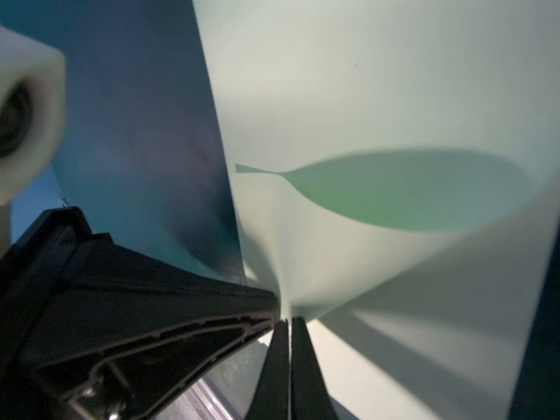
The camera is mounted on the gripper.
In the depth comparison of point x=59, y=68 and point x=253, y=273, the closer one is point x=59, y=68.
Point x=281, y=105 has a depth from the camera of 7.2 cm.
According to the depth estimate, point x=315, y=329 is 10.6 cm from the camera.
